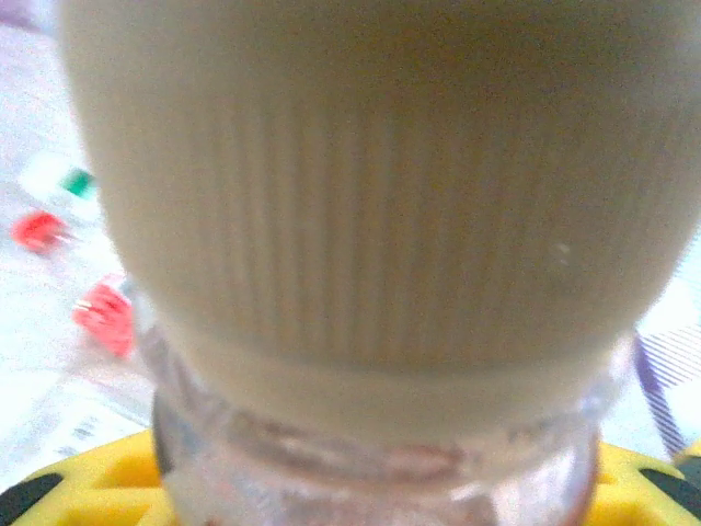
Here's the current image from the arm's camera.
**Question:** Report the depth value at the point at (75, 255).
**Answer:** roughly 365 millimetres

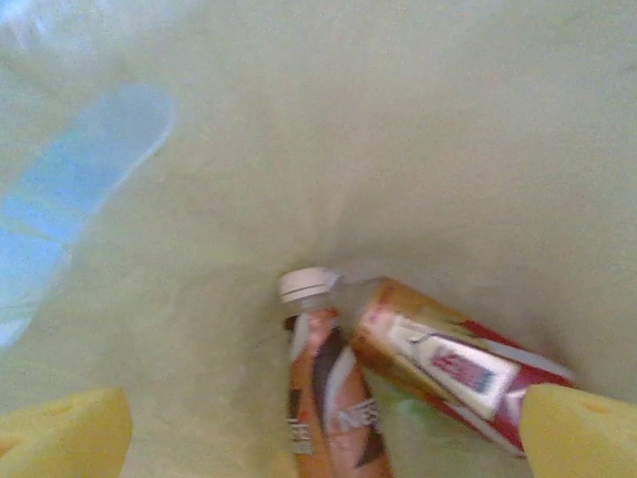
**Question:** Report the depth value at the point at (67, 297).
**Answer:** roughly 256 millimetres

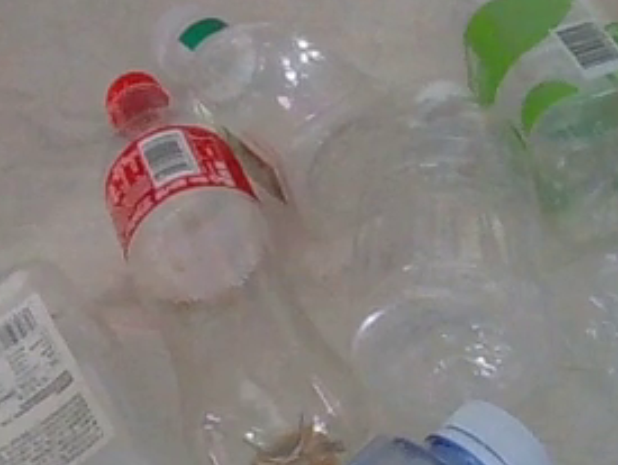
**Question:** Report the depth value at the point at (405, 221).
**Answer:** roughly 327 millimetres

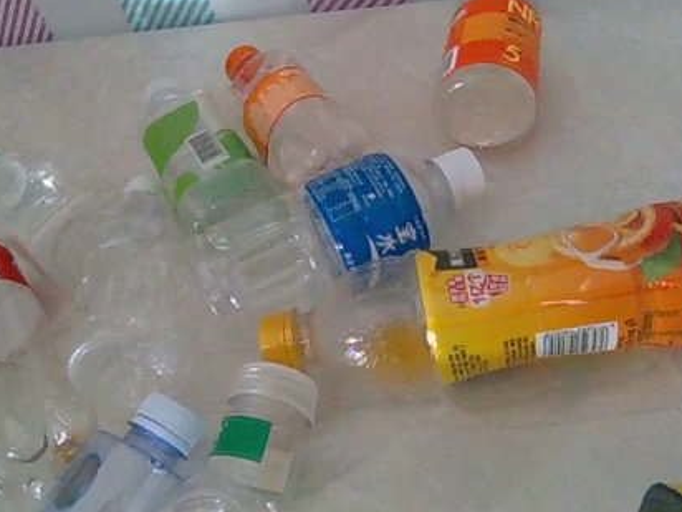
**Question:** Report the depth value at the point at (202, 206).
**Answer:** roughly 360 millimetres

